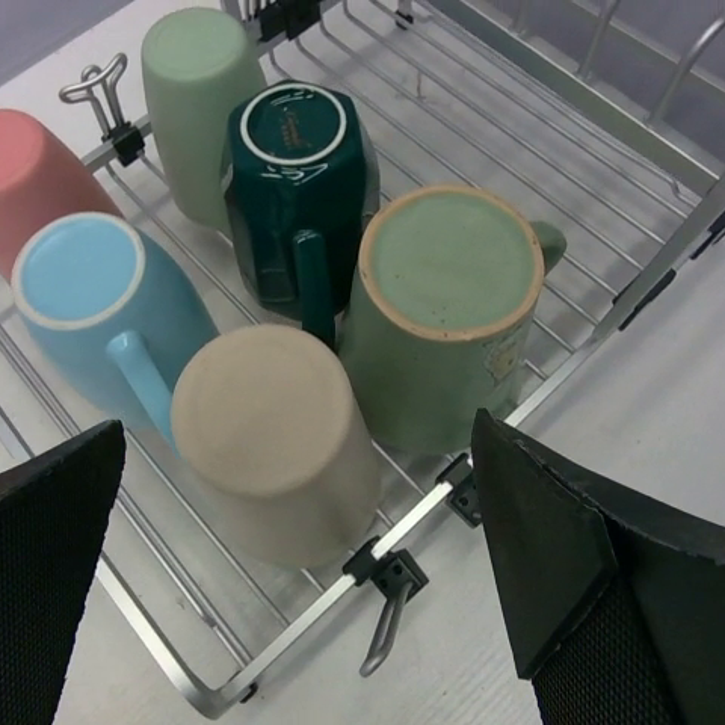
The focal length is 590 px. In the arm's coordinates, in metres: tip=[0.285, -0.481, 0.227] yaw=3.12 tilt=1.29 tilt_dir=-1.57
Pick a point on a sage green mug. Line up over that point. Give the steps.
Sage green mug: pixel (452, 265)
Where the gripper would land: (319, 521)
Gap right in the image ≈ 0.053 m
Gap up in the image ≈ 0.095 m
Image right, in the arm's axes = (cos(yaw), sin(yaw)) = (cos(3.12), sin(3.12)) = (-1.000, 0.022)
Image up, in the arm's axes = (-sin(yaw), cos(yaw)) = (-0.022, -1.000)
Move = gap right × image right + gap up × image up = 0.053 × (-1.000, 0.022) + 0.095 × (-0.022, -1.000) = (-0.055, -0.094) m
New position = tip + move = (0.285, -0.481) + (-0.055, -0.094) = (0.230, -0.575) m
Length of the move = √((-0.055)² + (-0.094)²) = 0.109 m
Lined up before moving (within 0.02 m)? 0.109 ≥ 0.02, so no
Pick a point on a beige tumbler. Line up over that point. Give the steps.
Beige tumbler: pixel (268, 423)
Where the gripper would land: (319, 521)
Gap right in the image ≈ -0.015 m
Gap up in the image ≈ 0.025 m
Image right, in the arm's axes = (cos(yaw), sin(yaw)) = (cos(3.12), sin(3.12)) = (-1.000, 0.022)
Image up, in the arm's axes = (-sin(yaw), cos(yaw)) = (-0.022, -1.000)
Move = gap right × image right + gap up × image up = -0.015 × (-1.000, 0.022) + 0.025 × (-0.022, -1.000) = (0.014, -0.025) m
New position = tip + move = (0.285, -0.481) + (0.014, -0.025) = (0.299, -0.506) m
Length of the move = √(0.014² + (-0.025)²) = 0.029 m
Lined up before moving (within 0.02 m)? 0.029 ≥ 0.02, so no
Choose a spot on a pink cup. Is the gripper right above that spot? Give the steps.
Pink cup: pixel (9, 177)
Where the gripper would land: (319, 521)
Gap right in the image ≈ -0.140 m
Gap up in the image ≈ 0.150 m
Image right, in the arm's axes = (cos(yaw), sin(yaw)) = (cos(3.12), sin(3.12)) = (-1.000, 0.022)
Image up, in the arm's axes = (-sin(yaw), cos(yaw)) = (-0.022, -1.000)
Move = gap right × image right + gap up × image up = -0.140 × (-1.000, 0.022) + 0.150 × (-0.022, -1.000) = (0.137, -0.153) m
New position = tip + move = (0.285, -0.481) + (0.137, -0.153) = (0.422, -0.634) m
Length of the move = √(0.137² + (-0.153)²) = 0.205 m
Lined up (within 0.02 m)? 0.205 ≥ 0.02, so no
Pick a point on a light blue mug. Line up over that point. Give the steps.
Light blue mug: pixel (106, 302)
Where the gripper would land: (319, 521)
Gap right in the image ≈ -0.087 m
Gap up in the image ≈ 0.085 m
Image right, in the arm's axes = (cos(yaw), sin(yaw)) = (cos(3.12), sin(3.12)) = (-1.000, 0.022)
Image up, in the arm's axes = (-sin(yaw), cos(yaw)) = (-0.022, -1.000)
Move = gap right × image right + gap up × image up = -0.087 × (-1.000, 0.022) + 0.085 × (-0.022, -1.000) = (0.085, -0.087) m
New position = tip + move = (0.285, -0.481) + (0.085, -0.087) = (0.370, -0.568) m
Length of the move = √(0.085² + (-0.087)²) = 0.122 m
Lined up before moving (within 0.02 m)? 0.122 ≥ 0.02, so no
